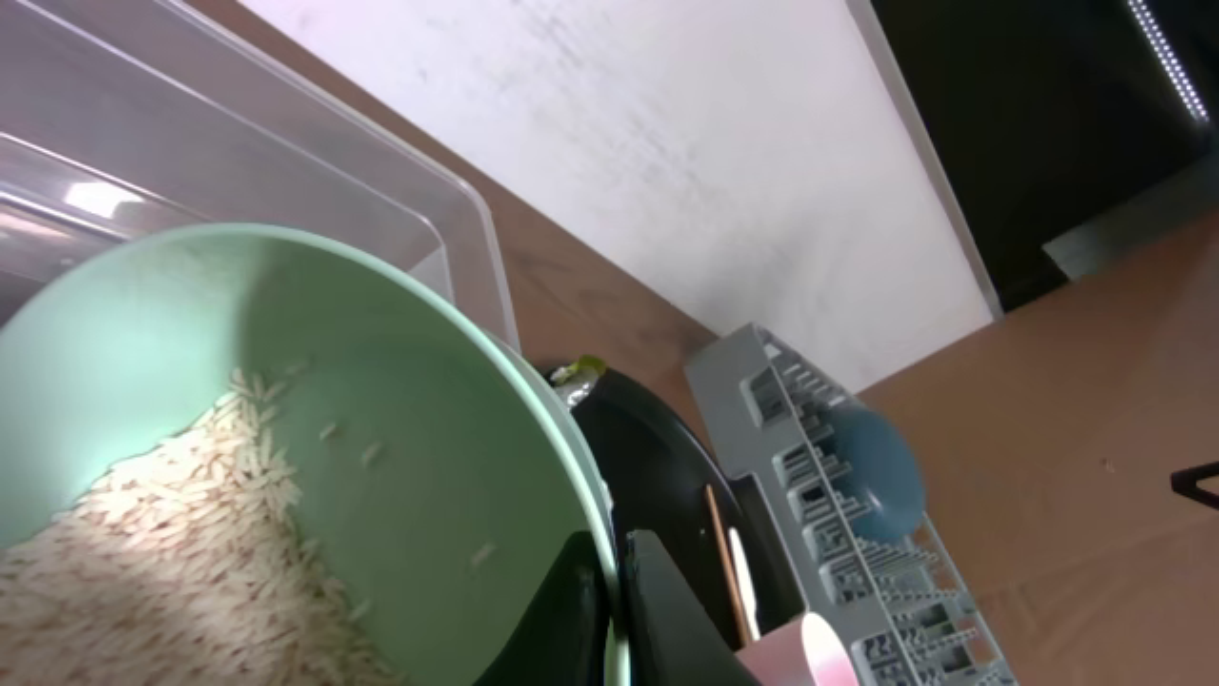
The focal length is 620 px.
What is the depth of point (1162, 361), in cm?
96.5
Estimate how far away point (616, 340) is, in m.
0.65
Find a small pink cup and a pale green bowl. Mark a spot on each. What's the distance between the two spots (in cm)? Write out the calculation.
Small pink cup: pixel (797, 656), depth ~ 41.4 cm
Pale green bowl: pixel (200, 302), depth ~ 11.4 cm
Offset in the image plane ~ 29.6 cm
Depth offset = 41.4 - 11.4 = 30.0 cm
Total distance = sqrt(offset in the image plane**2 + depth offset**2) = sqrt(29.6**2 + 30.0**2) = 42.1 cm
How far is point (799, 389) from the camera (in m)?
0.82
